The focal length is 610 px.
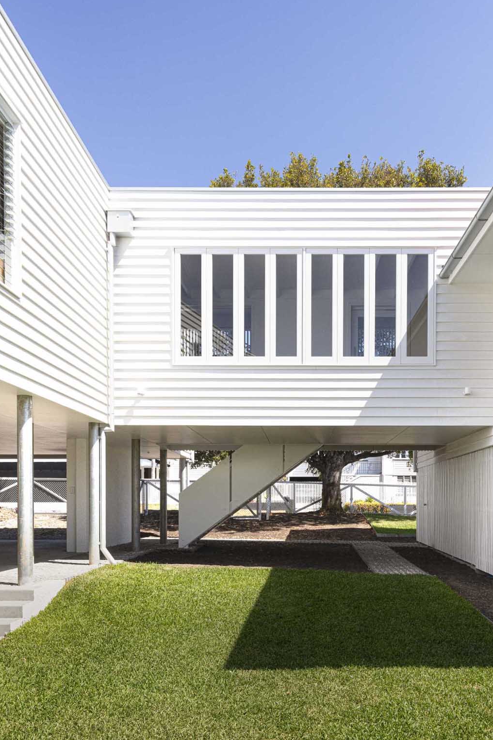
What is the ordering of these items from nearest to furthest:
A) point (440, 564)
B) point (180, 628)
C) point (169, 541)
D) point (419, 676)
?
point (419, 676) → point (180, 628) → point (440, 564) → point (169, 541)

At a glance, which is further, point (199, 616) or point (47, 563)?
point (47, 563)

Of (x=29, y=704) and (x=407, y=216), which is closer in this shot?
(x=29, y=704)

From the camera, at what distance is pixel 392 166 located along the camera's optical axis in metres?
22.1

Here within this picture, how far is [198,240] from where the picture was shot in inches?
419

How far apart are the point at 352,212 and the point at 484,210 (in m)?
2.96

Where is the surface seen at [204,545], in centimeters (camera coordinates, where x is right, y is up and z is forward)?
(-98, -407, 1382)

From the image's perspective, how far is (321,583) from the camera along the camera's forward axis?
8054 millimetres

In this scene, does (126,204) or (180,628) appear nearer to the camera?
(180,628)

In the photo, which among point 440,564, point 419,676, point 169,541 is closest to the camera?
point 419,676

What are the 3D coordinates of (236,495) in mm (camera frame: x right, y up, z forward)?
(-195, -2446, 11638)

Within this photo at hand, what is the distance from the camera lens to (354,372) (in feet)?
33.3

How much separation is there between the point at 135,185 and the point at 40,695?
8.33m

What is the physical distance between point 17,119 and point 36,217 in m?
1.04

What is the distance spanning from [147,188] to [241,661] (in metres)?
7.97

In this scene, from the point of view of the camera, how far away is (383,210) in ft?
34.2

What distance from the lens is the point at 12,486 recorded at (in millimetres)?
28119

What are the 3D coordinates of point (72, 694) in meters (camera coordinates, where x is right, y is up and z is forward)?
(-1.39, -2.59, 4.72)

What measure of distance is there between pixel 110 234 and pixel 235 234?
2.08m

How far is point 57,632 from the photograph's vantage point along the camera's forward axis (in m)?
6.11

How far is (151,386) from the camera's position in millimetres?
10435

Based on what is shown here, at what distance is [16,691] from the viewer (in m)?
4.76

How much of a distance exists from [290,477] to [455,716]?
25.2 m
